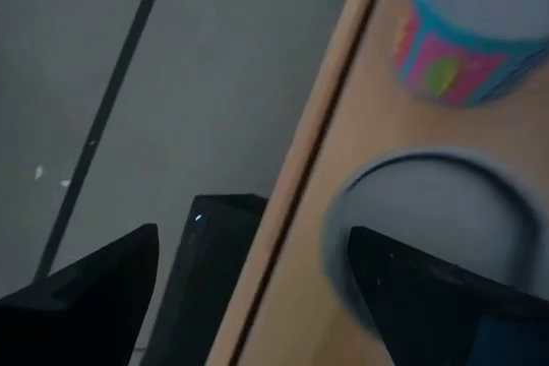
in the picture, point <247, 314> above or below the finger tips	Below.
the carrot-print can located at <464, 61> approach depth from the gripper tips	29 millimetres.
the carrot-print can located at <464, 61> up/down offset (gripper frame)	Up: 57 millimetres.
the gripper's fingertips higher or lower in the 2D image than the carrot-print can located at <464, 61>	Lower.
